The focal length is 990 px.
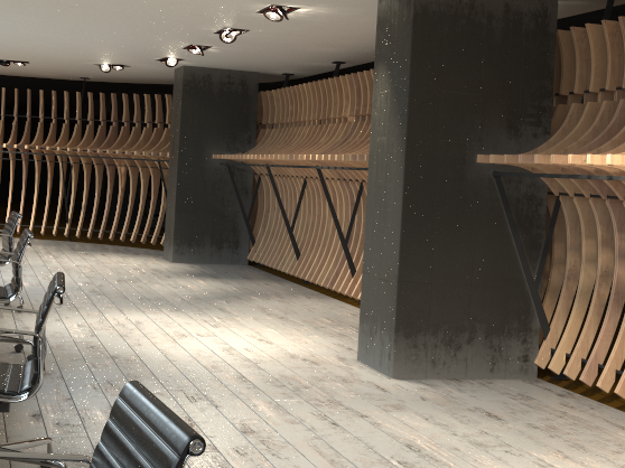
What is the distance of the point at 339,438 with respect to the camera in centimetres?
520

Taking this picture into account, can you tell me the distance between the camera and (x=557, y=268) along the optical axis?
7397mm

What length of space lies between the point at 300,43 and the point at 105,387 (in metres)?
5.76

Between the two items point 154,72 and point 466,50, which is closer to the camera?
point 466,50

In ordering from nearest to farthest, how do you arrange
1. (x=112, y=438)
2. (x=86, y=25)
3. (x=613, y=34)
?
(x=112, y=438), (x=613, y=34), (x=86, y=25)

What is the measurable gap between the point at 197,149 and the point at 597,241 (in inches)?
308

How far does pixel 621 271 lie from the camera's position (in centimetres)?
671

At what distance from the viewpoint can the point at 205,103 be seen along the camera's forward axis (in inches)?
547

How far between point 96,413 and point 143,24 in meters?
5.54

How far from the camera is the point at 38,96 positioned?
24.5 m

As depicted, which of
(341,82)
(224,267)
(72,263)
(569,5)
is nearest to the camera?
(569,5)

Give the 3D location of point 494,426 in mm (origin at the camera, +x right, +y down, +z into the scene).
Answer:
(1013, 1068, 5711)

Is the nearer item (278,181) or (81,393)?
(81,393)

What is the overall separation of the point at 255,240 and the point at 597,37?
787 cm

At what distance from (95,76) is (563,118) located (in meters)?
10.7

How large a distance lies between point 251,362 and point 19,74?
11279 mm

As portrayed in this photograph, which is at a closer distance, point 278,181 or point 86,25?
point 86,25

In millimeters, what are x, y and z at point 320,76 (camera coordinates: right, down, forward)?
(132, -2484, 15576)

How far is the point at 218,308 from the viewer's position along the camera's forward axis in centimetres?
965

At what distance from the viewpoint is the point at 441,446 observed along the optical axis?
5201 mm

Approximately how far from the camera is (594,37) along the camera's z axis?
6937 mm

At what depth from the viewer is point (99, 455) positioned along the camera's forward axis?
7.16 feet

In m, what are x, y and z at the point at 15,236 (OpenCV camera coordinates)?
(-5.10, 0.05, 16.82)
